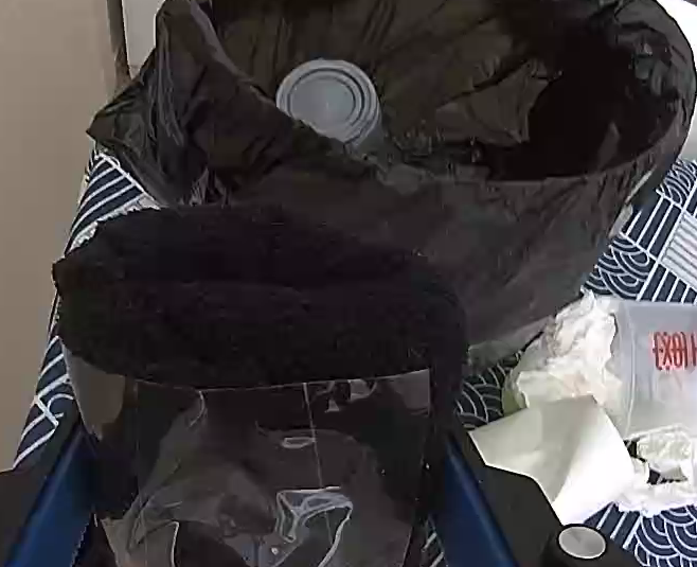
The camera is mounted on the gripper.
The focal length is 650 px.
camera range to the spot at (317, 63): 361mm
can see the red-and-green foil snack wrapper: no
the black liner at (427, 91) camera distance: 427mm
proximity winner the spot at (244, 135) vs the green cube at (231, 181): no green cube in this image
